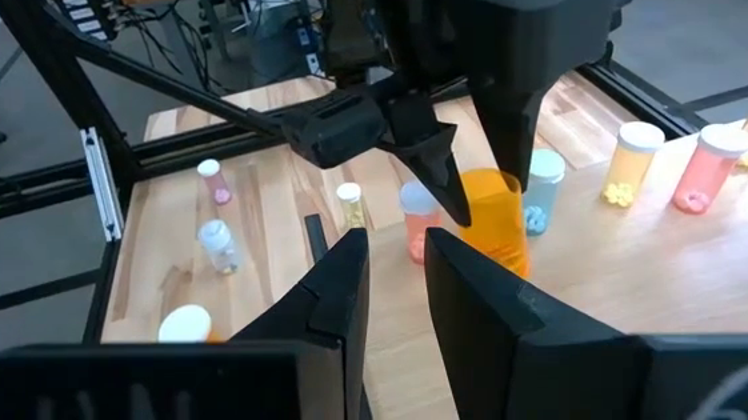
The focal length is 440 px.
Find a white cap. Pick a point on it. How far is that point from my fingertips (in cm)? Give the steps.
Where the fingertips would meet: at (406, 250), depth ≈ 10.9 cm
White cap: at (187, 324), depth ≈ 38.7 cm
Ahead = object depth − fingertip depth = 38.7 − 10.9 = 27.8 cm
Right of the fingertips ≈ -16.9 cm
Down from the fingertips ≈ 11.4 cm
Total distance = √(ahead² + right² + down²) = √(27.8² + (-16.9)² + 11.4²) = 34.5 cm
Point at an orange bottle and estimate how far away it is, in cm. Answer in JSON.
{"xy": [495, 235], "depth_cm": 25.2}
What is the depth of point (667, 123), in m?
0.572
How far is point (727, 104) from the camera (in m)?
1.912
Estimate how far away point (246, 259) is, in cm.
51.7
